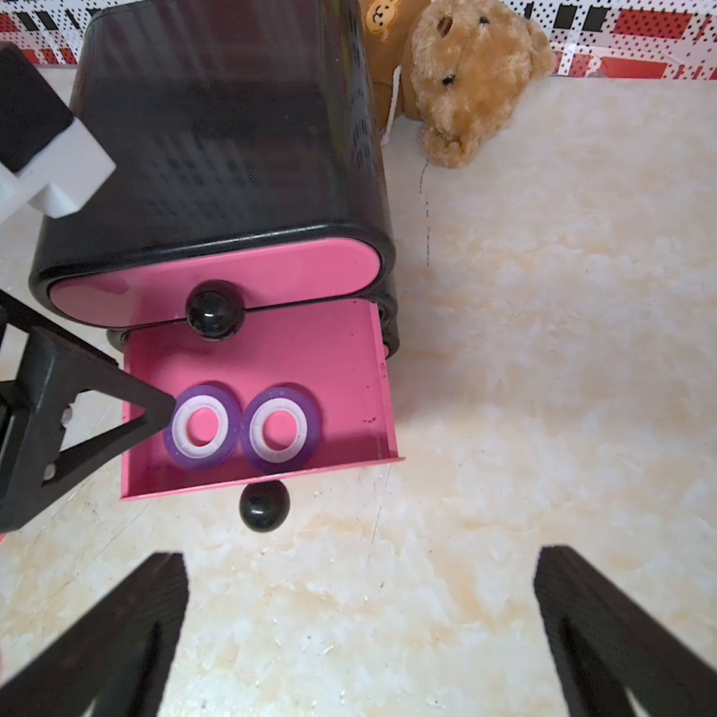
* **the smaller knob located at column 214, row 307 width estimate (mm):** 29
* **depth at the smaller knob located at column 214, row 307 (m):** 0.21
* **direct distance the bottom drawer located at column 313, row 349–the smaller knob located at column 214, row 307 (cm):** 8
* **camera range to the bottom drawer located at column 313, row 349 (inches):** 11
